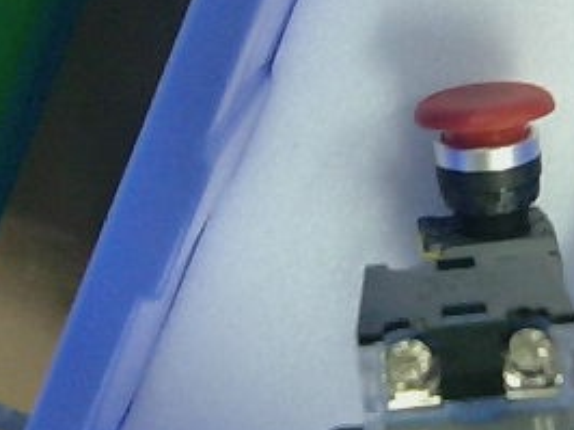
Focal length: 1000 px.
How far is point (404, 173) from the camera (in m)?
0.301
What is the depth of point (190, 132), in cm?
18.6
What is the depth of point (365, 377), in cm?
14.0
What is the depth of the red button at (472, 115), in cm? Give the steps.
Physical span ≈ 3.5 cm
Edges: (415, 115), (544, 115)
Span in the image = 544 - 415 = 129 px
Depth = focal length * physical span / span in the image = 1000 * 3.5 / 129 = 27.1 cm
